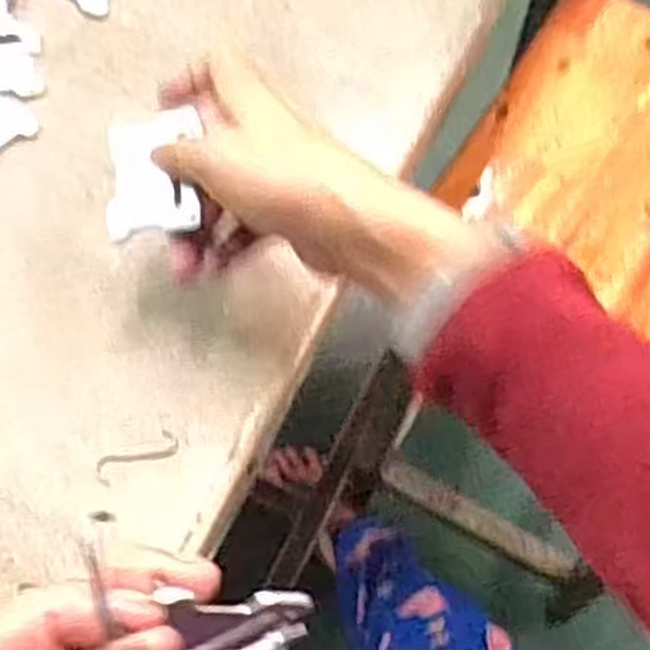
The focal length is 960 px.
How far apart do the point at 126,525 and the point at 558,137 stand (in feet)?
1.42

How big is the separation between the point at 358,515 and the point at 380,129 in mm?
665

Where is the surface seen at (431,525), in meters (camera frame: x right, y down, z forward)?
(0.119, 0.224, 1.068)

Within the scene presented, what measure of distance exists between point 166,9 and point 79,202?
4.93 inches

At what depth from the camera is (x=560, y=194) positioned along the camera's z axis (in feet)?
2.23

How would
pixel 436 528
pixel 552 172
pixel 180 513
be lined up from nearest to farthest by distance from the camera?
pixel 180 513, pixel 552 172, pixel 436 528

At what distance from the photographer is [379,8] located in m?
0.53

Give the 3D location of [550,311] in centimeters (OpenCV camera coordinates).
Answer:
(7.2, -0.4, 30.9)

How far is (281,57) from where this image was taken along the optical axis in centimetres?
51.7

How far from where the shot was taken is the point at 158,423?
17.27 inches

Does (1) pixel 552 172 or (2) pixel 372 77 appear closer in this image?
(2) pixel 372 77

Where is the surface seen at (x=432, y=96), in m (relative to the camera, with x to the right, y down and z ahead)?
(0.057, -0.120, 0.512)

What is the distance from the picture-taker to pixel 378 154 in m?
0.49

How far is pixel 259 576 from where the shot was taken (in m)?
1.07

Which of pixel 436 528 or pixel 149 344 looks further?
pixel 436 528

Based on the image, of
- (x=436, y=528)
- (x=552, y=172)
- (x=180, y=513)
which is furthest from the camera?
(x=436, y=528)

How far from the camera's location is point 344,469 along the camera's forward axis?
1091 millimetres

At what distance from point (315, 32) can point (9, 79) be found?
16.3 cm

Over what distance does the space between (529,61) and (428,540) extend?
1.822 feet

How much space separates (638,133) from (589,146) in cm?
3.8

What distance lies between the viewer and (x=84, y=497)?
42.0cm

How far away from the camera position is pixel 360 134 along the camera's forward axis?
0.50 m

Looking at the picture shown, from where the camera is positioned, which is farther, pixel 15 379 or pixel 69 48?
pixel 69 48
